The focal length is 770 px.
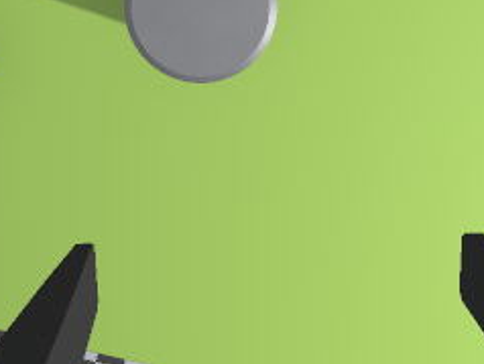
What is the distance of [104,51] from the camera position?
47.6 centimetres

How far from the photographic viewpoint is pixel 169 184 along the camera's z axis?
1.659ft

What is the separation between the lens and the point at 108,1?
46.5cm

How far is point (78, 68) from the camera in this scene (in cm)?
47.9

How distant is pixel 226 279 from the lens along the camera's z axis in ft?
1.737

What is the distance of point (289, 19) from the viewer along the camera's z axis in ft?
1.547

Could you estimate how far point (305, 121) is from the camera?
1.619 ft

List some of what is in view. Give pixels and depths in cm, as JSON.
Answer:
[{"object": "can", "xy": [200, 5], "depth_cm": 36.0}]
